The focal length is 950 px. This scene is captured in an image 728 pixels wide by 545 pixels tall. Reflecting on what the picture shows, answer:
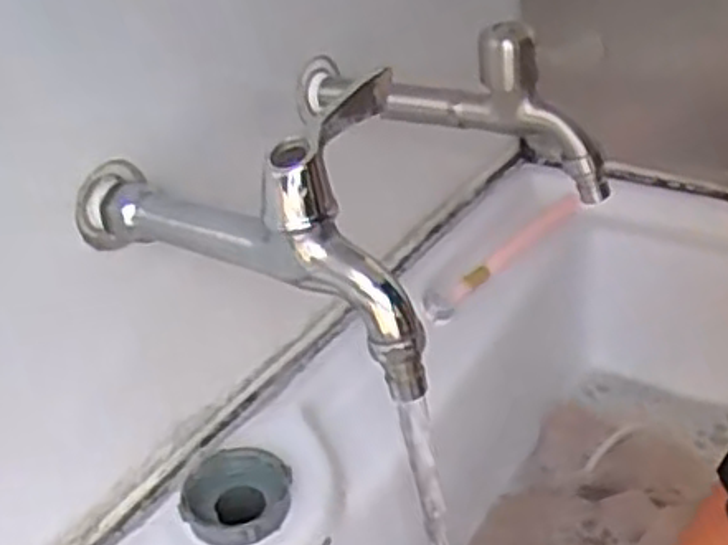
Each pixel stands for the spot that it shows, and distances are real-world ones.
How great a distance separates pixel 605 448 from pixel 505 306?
13.8 cm

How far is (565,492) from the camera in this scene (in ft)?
2.230

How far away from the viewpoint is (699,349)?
0.770 metres

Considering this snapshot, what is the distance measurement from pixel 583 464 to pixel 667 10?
0.597m

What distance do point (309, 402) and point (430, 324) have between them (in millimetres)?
117

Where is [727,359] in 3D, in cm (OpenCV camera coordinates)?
(30.7, 7.4, 77.1)

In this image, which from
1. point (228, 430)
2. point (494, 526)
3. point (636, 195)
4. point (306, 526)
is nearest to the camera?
point (306, 526)

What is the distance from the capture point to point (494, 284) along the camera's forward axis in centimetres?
68.4

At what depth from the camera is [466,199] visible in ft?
2.451

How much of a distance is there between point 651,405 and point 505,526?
0.170 meters

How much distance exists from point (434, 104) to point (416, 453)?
0.621 ft

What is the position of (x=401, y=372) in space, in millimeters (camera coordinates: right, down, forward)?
(16, 39, 375)

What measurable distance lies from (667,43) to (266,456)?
77.5 centimetres

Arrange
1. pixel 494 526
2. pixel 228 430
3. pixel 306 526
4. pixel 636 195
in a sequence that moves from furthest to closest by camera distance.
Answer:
1. pixel 636 195
2. pixel 494 526
3. pixel 228 430
4. pixel 306 526

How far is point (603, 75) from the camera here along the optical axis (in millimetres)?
1061

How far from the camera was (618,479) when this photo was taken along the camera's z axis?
684 mm

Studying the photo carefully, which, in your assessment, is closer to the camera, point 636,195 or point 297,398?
point 297,398

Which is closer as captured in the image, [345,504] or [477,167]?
[345,504]

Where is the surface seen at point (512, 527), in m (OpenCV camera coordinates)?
(0.103, 0.176, 0.652)

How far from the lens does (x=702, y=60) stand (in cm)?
106.5

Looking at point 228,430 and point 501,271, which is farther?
point 501,271

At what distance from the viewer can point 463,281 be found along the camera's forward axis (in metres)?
0.679

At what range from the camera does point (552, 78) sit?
0.467m
